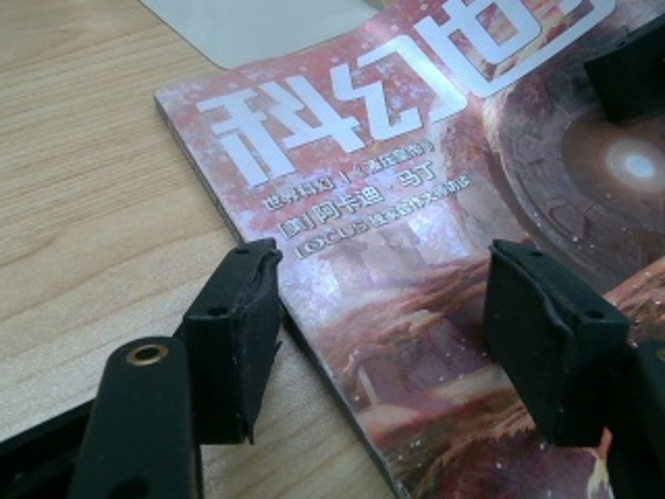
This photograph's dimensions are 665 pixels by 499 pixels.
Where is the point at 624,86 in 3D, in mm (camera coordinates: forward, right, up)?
(136, 90, 50)

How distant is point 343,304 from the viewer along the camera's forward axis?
0.365 ft

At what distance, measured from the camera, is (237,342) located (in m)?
0.071

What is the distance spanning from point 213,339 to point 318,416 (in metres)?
0.038

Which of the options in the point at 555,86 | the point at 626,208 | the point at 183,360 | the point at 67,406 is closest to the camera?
the point at 183,360

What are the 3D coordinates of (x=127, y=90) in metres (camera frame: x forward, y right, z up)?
(0.155, -0.070, 0.054)

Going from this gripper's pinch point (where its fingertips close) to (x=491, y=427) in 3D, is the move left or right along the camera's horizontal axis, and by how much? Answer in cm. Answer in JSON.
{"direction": "right", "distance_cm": 1.7}

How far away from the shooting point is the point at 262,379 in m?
0.090

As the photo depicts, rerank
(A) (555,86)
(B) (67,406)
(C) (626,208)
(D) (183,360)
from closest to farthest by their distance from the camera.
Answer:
(D) (183,360), (B) (67,406), (C) (626,208), (A) (555,86)

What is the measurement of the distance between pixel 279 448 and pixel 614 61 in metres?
0.143

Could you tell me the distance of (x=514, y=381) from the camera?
80mm

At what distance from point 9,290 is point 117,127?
0.061 m

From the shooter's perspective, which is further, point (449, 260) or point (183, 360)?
point (449, 260)

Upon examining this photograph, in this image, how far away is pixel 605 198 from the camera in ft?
0.400

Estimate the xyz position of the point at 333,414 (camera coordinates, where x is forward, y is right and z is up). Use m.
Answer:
(0.098, 0.000, -0.036)

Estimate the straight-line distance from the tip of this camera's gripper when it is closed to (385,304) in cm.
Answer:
0.6

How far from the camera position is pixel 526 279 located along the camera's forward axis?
77 mm

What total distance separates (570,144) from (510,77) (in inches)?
1.32

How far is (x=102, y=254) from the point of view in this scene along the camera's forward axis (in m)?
0.115

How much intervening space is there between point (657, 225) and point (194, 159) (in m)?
0.128

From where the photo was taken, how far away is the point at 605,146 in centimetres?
14.3

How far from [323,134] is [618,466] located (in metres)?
0.114

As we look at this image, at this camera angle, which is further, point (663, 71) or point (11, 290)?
point (663, 71)

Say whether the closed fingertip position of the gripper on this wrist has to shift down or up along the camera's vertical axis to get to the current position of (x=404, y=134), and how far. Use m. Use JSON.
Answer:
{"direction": "up", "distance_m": 0.045}

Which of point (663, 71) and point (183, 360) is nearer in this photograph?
point (183, 360)

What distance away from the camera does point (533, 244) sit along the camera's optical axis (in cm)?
11.1

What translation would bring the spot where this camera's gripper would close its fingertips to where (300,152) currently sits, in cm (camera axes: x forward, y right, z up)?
(2.5, -2.1, 3.7)
